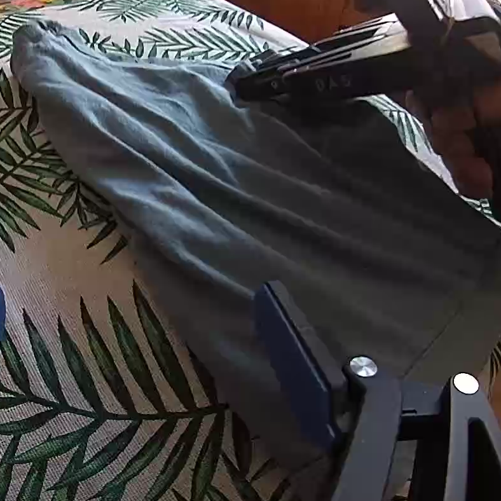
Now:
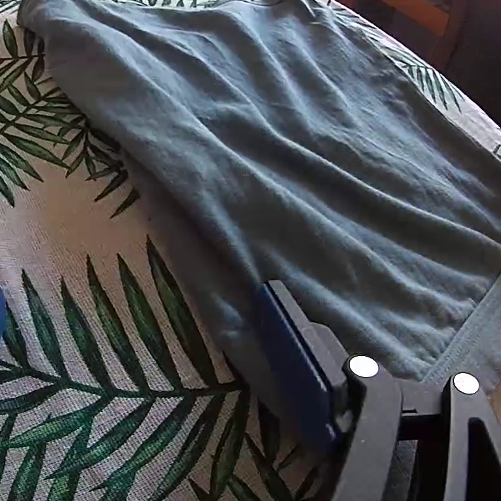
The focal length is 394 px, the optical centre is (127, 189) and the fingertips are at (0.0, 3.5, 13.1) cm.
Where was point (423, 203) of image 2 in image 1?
[388, 246]
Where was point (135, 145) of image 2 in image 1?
[122, 199]
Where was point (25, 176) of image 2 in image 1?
[23, 224]
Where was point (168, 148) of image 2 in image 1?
[151, 202]
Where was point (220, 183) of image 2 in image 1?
[198, 233]
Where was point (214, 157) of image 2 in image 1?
[192, 210]
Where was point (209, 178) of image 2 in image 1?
[188, 228]
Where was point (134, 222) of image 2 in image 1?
[122, 267]
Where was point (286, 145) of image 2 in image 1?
[256, 197]
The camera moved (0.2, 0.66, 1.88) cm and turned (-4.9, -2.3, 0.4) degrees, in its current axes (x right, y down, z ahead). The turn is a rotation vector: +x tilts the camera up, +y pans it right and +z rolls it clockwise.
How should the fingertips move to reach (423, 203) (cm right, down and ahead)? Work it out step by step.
In image 1: (388, 246)
Lens distortion: too large to triangulate
Estimated depth: about 13.9 cm
Right of the camera: about 13.2 cm
Down from the camera: about 0.7 cm
From the fingertips = (right, down, depth) - fingertips = (13.2, 0.7, 13.9) - (0.0, 3.5, 13.1) = (13.2, -2.8, 0.8) cm
Would closing now pinch that exact spot? no
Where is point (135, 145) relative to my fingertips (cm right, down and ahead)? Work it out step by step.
In image 1: (122, 199)
Lens distortion: small
Corrected for the turn = (122, 199) rotated by (4.9, 2.3, -0.4) degrees = (138, 165)
Parallax in y = 165 - 145 = 20 px
Pixels from centre = 165 - 189 = -24 px
Depth = (focal length * move down - pixels from centre * move ahead) / parallax = (394 * 0.66 - (-24) * 1.88) / 20 = (260.04 - (-45.12)) / 20 = 305.16 / 20 = 15.3 cm
Right of the camera = (x - centre x) * depth / focal length = (135 - 127) * 15.3 / 394 = 0.3 cm
Down from the camera = (y - centre y) * depth / focal length = (145 - 189) * 15.3 / 394 = -1.7 cm
From the fingertips = (right, down, depth) - fingertips = (0.3, -1.7, 15.3) - (0.0, 3.5, 13.1) = (0.3, -5.2, 2.2) cm
Would closing now pinch that exact spot? no
